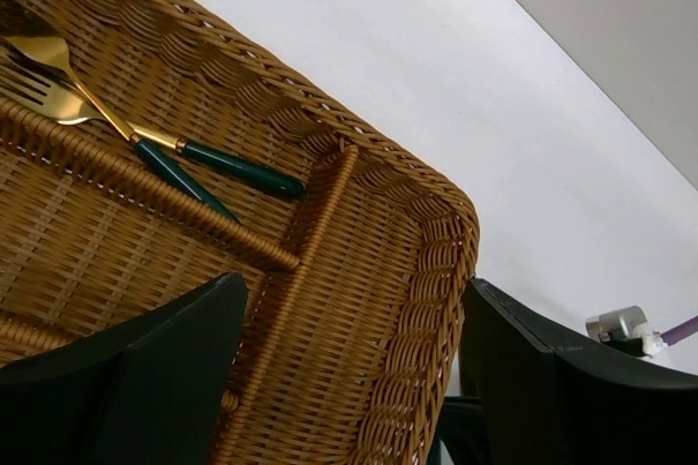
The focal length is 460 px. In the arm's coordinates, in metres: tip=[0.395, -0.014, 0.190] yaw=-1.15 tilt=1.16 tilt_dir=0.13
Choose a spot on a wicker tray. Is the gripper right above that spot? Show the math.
Wicker tray: at (358, 268)
Going straight down, the gripper lands at: (214, 302)
Gap right in the picture ≈ 0.105 m
Gap up in the picture ≈ 0.030 m
Picture right, in the arm's axes = (cos(yaw), sin(yaw)) = (cos(-1.15), sin(-1.15)) = (0.408, -0.913)
Picture up, in the arm's axes = (-sin(yaw), cos(yaw)) = (0.913, 0.408)
Move = gap right × picture right + gap up × picture up = 0.105 × (0.408, -0.913) + 0.030 × (0.913, 0.408) = (0.070, -0.084) m
New position = tip + move = (0.395, -0.014) + (0.070, -0.084) = (0.465, -0.098) m
Length of the move = √(0.070² + (-0.084)²) = 0.109 m
Lined up (within 0.02 m)? 0.109 ≥ 0.02, so no
